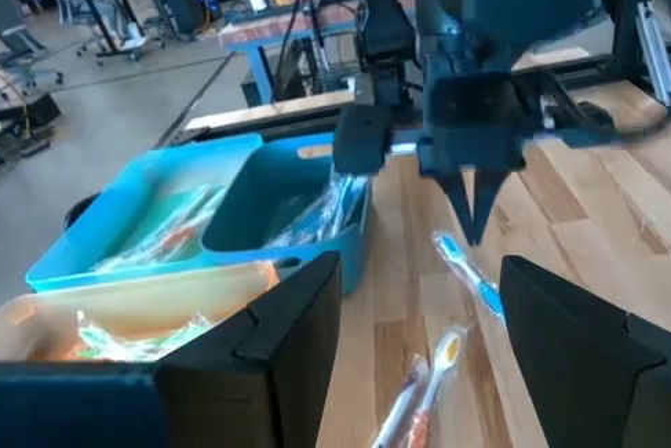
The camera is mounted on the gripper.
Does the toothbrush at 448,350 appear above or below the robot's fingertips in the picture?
below
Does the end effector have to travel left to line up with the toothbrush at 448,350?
no
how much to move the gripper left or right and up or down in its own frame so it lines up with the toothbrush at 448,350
4.1 cm right / 17.0 cm down
